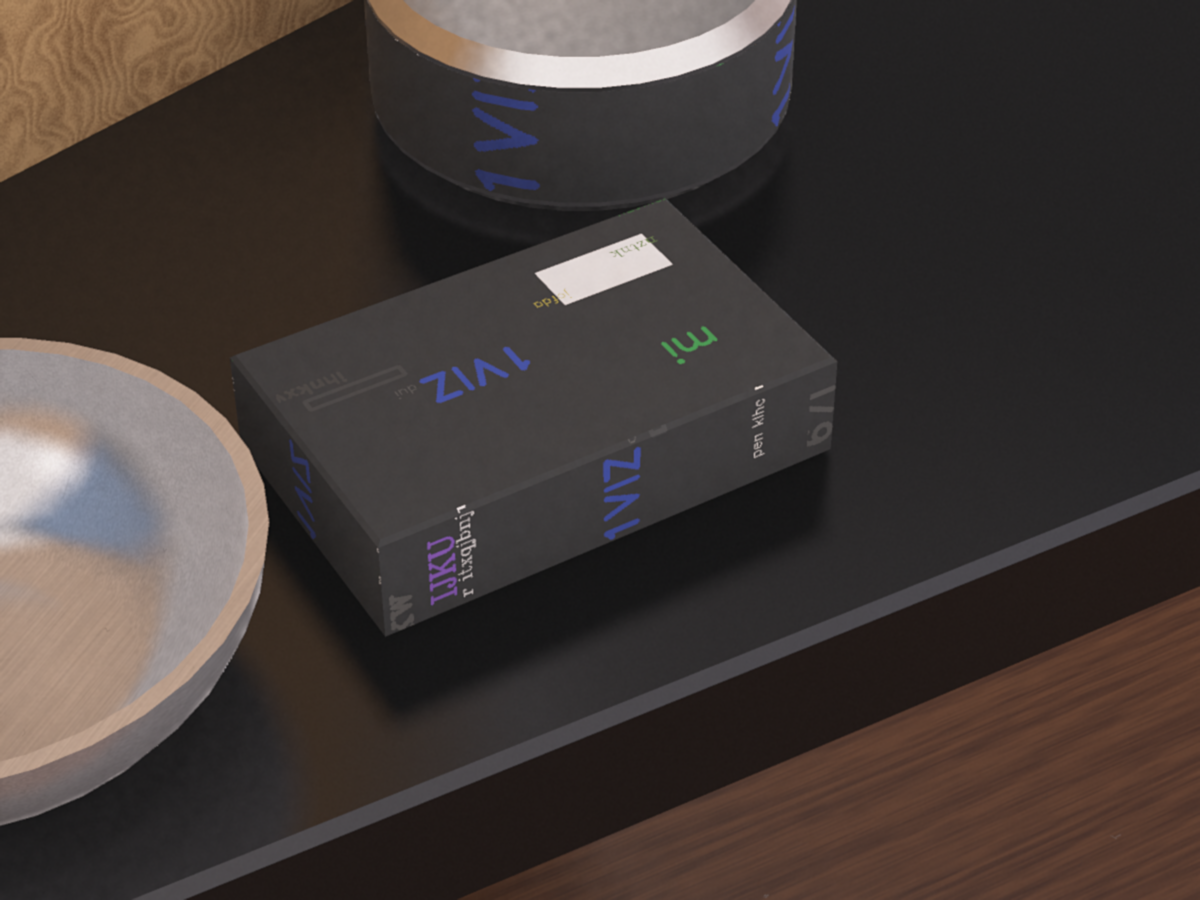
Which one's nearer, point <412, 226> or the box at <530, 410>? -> the box at <530, 410>
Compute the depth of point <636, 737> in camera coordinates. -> 40.5cm
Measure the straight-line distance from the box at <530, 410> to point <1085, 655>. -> 124.6cm
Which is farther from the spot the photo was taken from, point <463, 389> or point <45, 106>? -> point <45, 106>
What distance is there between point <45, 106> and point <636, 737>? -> 18.8cm
